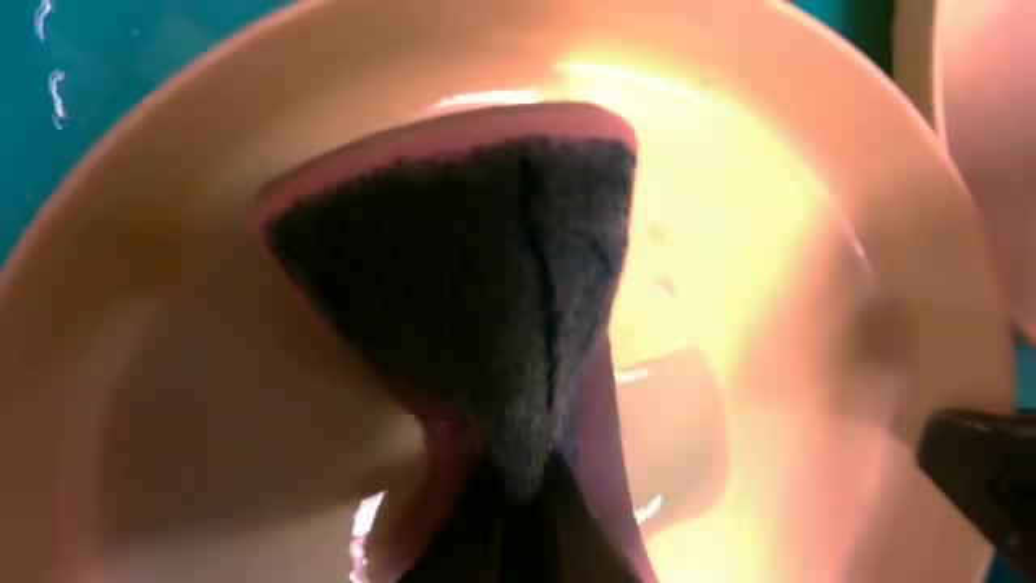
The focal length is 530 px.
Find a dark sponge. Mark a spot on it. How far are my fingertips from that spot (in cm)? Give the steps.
Where the fingertips would meet: at (514, 479), depth ≈ 9.5 cm
Dark sponge: at (450, 256), depth ≈ 8.7 cm
Ahead = object depth - fingertip depth = 8.7 - 9.5 = -0.8 cm
Right of the fingertips ≈ -1.0 cm
Down from the fingertips ≈ -4.0 cm
Total distance = √(ahead² + right² + down²) = √((-0.8)² + (-1.0)² + (-4.0)²) = 4.2 cm
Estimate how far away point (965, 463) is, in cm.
10.5
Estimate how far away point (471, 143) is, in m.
0.09
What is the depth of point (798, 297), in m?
0.11
